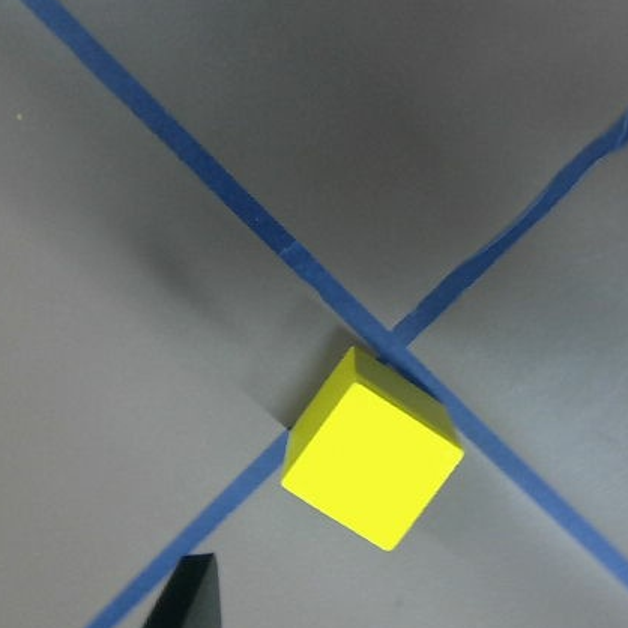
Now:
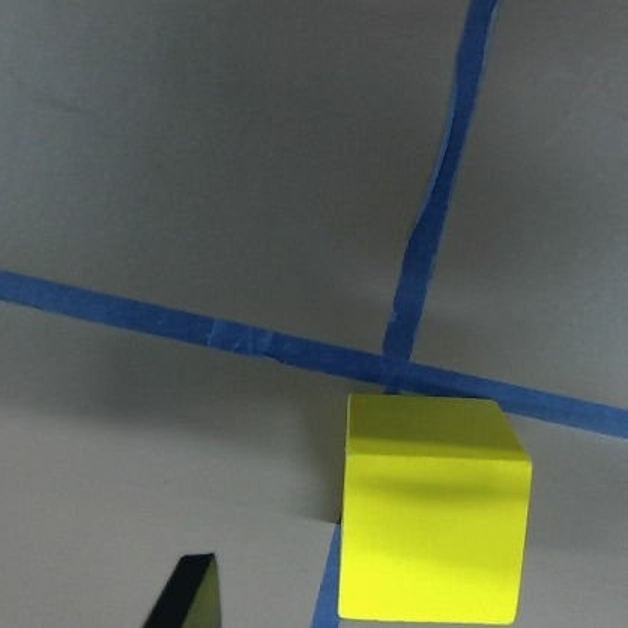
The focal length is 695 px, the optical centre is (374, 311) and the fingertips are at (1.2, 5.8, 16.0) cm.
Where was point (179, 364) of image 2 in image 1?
[251, 256]
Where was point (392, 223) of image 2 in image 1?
[453, 249]
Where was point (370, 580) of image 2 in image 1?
[316, 470]
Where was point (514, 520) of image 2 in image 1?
[429, 486]
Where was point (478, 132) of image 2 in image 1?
[541, 229]
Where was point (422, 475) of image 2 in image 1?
[392, 422]
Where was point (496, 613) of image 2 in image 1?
[382, 539]
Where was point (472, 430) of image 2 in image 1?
[430, 414]
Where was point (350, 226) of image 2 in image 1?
[424, 236]
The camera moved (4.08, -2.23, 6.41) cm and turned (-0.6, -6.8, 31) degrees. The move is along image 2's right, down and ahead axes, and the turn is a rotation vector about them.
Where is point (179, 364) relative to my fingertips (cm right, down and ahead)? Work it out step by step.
Match in image 1: (251, 256)
Lens distortion: small
Without the rotation = (251, 256) rotated by (0.6, 6.8, -31) degrees = (318, 299)
Disparity in x = 318 − 179 = 139 px
Pixels from centre = 318 − 374 = -56 px
Depth = (focal length × move right − pixels from centre × move ahead) / disparity = (695 × 4.08 − (-56) × 6.41) / 139 = (2835.6 − (-358.96)) / 139 = 3194.56 / 139 = 23.0 cm
Right of the camera = (x − centre x) × depth / focal length = (179 − 374) × 23.0 / 695 = -6.5 cm
Down from the camera = (y − centre y) × depth / focal length = (364 − 311) × 23.0 / 695 = 1.8 cm
Offset = (right, down, depth) − fingertips = (-6.5, 1.8, 23.0) − (1.2, 5.8, 16.0) = (-7.7, -4.0, 7.0) cm
Between the fingers? no
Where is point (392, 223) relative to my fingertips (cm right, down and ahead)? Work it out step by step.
Match in image 1: (453, 249)
Lens distortion: small
Without the rotation = (453, 249) rotated by (0.6, 6.8, -31) degrees = (488, 186)
Disparity in x = 488 − 392 = 96 px
Pixels from centre = 488 − 374 = 114 px
Depth = (focal length × move right − pixels from centre × move ahead) / disparity = (695 × 4.08 − 114 × 6.41) / 96 = (2835.6 − 730.74) / 96 = 2104.86 / 96 = 21.9 cm
Right of the camera = (x − centre x) × depth / focal length = (392 − 374) × 21.9 / 695 = 0.6 cm
Down from the camera = (y − centre y) × depth / focal length = (223 − 311) × 21.9 / 695 = -2.8 cm
Offset = (right, down, depth) − fingertips = (0.6, -2.8, 21.9) − (1.2, 5.8, 16.0) = (-0.6, -8.6, 5.9) cm
Between the fingers? no
